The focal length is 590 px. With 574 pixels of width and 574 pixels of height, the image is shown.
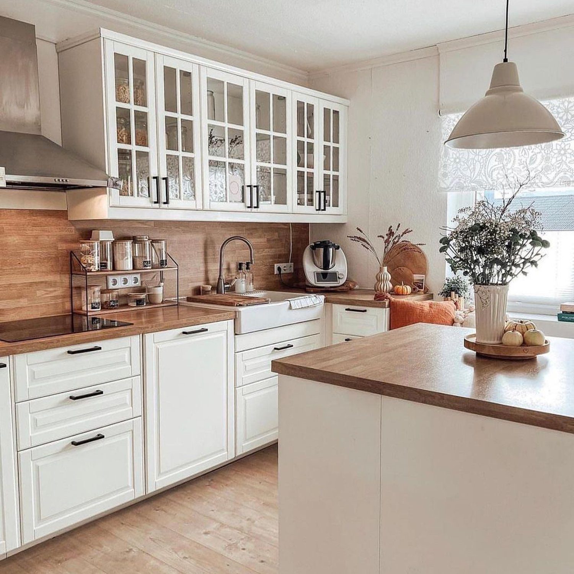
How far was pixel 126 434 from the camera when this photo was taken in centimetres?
277

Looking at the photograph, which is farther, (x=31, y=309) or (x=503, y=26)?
(x=503, y=26)

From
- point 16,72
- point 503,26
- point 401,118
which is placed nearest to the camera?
point 16,72

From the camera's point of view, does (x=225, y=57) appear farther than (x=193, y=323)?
Yes

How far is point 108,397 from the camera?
2672mm

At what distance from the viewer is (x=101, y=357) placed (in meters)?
2.63

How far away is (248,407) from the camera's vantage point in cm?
340

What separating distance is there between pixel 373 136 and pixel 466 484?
321cm

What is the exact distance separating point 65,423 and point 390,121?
2990mm

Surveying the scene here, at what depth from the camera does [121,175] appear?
296 centimetres

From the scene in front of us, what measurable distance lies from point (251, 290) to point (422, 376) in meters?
2.40

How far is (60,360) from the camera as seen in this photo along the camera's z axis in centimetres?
248

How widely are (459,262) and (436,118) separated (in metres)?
2.31

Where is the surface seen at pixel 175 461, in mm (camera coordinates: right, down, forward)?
(-564, 885, 2992)

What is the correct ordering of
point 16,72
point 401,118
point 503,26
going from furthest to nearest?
point 401,118
point 503,26
point 16,72

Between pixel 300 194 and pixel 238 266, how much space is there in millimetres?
659

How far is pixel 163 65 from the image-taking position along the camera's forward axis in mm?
3086

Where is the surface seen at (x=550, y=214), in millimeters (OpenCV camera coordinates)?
(1637, -448, 3660)

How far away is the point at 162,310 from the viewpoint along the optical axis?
3.29 metres

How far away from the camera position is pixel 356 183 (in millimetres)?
4445

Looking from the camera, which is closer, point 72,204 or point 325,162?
point 72,204

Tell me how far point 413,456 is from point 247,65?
3.23m

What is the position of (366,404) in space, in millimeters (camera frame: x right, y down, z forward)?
(236, 348, 1750)
